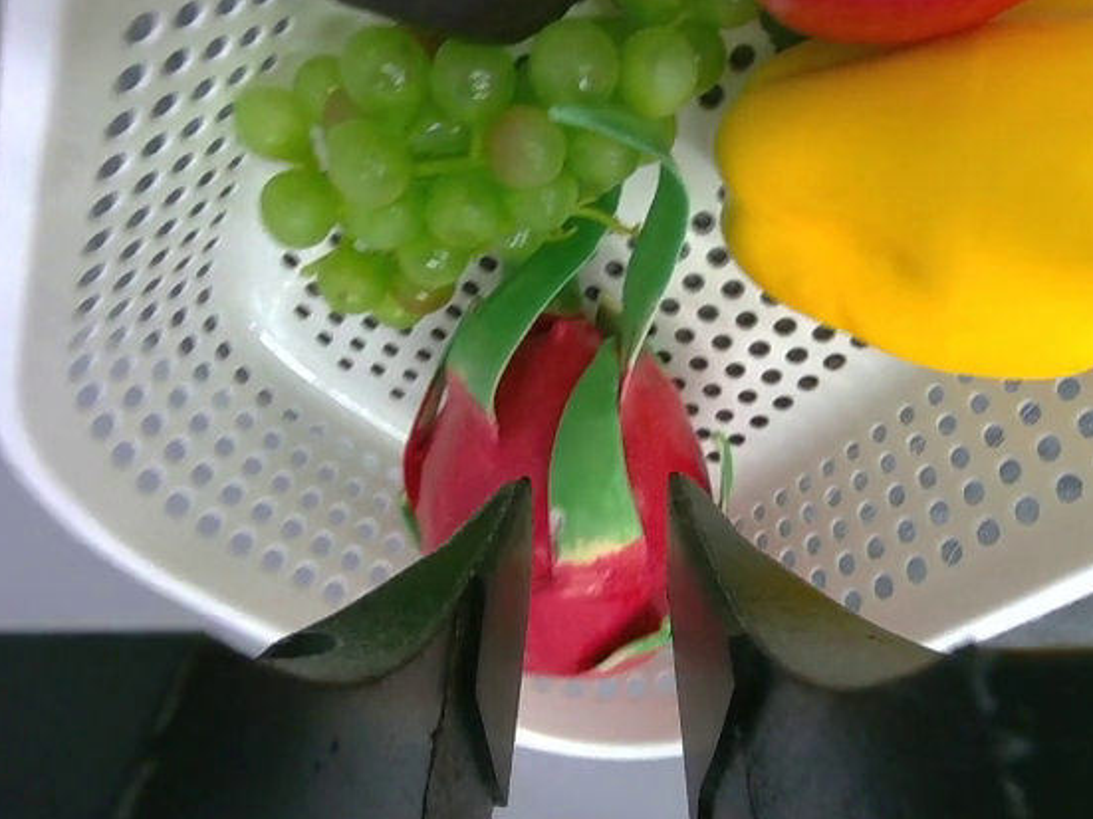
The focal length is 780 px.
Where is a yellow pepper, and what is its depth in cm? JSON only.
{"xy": [959, 199], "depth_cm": 14.0}
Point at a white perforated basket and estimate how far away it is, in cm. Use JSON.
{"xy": [209, 423], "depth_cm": 25.4}
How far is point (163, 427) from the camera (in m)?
0.241
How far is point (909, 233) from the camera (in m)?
0.149
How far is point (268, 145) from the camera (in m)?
0.182
